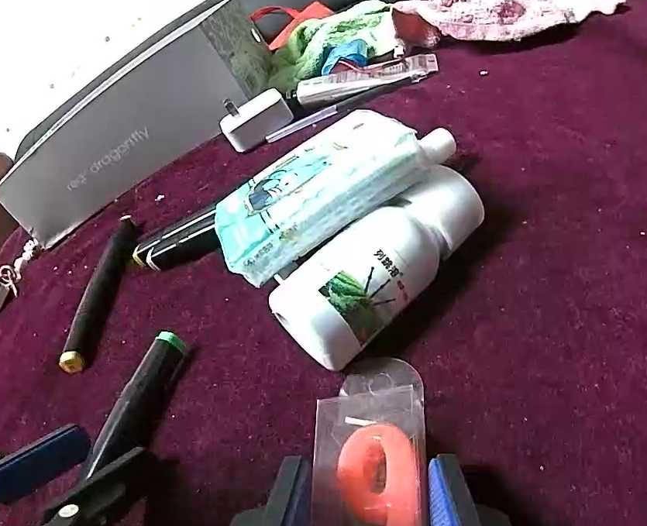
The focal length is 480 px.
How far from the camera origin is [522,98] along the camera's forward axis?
233mm

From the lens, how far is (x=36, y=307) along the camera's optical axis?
374 mm

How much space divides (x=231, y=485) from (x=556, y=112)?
8.67 inches

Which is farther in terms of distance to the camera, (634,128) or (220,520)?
(634,128)

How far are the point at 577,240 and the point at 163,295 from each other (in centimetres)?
21.0

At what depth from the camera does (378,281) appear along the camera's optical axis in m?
0.15

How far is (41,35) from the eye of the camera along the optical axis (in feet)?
4.52

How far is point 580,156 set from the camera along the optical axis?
0.18m

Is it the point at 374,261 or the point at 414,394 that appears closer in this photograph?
the point at 414,394

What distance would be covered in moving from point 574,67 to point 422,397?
221mm

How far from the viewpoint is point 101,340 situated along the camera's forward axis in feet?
0.86

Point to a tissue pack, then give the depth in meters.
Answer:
[314,193], 0.153 meters

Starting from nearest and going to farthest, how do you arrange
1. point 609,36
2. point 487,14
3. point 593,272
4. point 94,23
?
point 593,272 < point 609,36 < point 487,14 < point 94,23

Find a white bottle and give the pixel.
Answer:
(383, 271)

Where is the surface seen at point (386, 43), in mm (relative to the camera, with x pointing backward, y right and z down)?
(-355, 46, -179)

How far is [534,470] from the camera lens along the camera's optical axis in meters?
0.10

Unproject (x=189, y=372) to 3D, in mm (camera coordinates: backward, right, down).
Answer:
(-200, -59, 46)

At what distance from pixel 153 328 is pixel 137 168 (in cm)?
22.7

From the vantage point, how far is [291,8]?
1.22m
